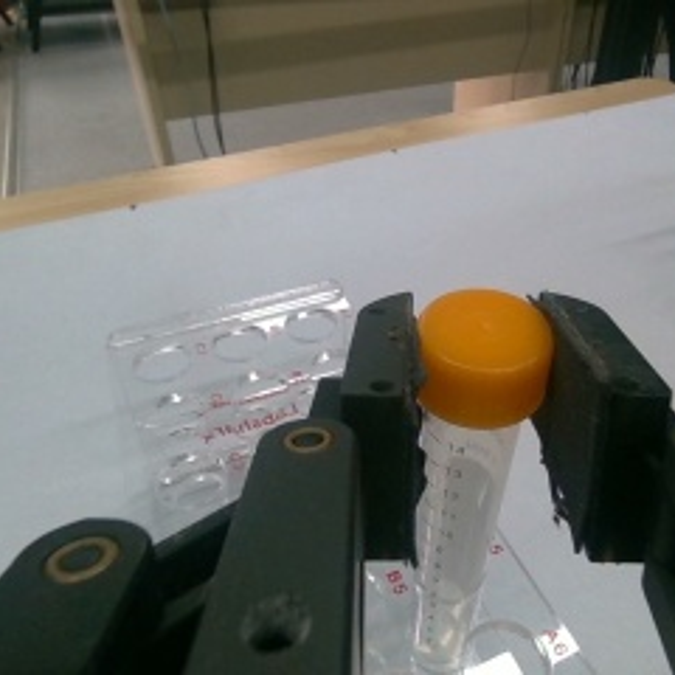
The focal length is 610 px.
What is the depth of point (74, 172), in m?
2.04
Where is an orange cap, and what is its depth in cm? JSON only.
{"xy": [485, 338], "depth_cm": 9.3}
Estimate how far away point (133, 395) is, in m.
0.18
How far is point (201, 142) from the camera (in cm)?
153.0
